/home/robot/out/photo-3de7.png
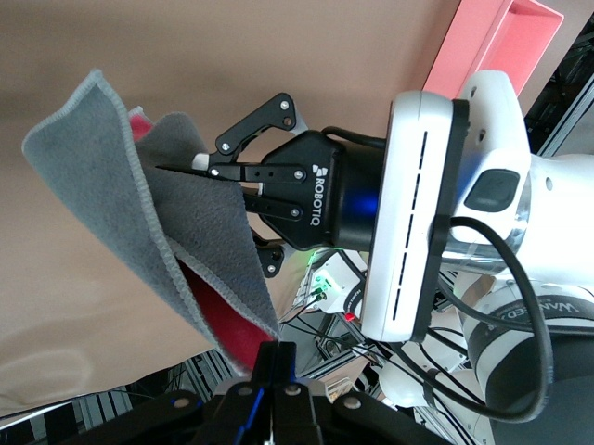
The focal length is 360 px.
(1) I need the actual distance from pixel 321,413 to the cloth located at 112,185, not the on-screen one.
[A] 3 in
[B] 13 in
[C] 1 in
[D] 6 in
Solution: D
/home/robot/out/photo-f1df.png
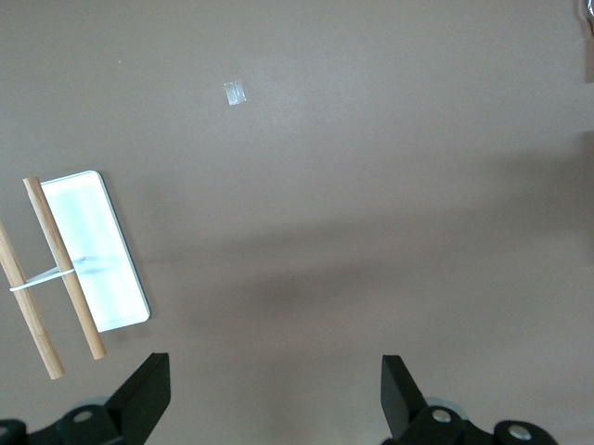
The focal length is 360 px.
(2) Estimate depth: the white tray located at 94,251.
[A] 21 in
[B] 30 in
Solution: A
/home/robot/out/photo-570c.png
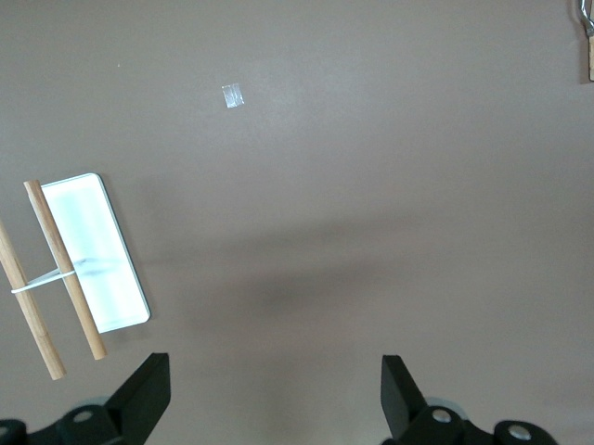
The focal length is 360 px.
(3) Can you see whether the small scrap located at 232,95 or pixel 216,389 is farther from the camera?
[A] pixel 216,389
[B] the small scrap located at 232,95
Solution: A
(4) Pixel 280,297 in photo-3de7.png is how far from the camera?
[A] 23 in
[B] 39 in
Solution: B
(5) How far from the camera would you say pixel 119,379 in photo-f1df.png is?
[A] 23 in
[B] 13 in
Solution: A
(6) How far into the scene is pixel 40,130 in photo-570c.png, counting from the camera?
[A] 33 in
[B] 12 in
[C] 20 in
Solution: C
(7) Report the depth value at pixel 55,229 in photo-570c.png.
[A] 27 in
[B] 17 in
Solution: B
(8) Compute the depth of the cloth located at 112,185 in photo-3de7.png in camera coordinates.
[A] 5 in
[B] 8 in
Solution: B
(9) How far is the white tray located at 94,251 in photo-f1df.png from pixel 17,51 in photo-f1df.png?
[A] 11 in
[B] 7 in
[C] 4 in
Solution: A
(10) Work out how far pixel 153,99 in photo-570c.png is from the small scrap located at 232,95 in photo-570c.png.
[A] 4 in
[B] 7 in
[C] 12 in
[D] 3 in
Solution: A
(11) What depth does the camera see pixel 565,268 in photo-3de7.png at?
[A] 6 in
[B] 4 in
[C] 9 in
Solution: C
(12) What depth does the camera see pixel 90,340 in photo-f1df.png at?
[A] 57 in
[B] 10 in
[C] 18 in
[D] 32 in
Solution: C
